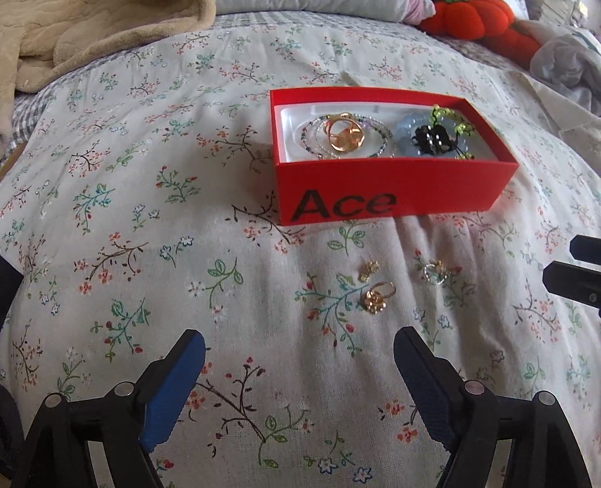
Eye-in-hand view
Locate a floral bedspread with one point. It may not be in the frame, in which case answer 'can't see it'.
(150, 225)
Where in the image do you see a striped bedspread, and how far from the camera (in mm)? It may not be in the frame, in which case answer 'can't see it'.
can't see it
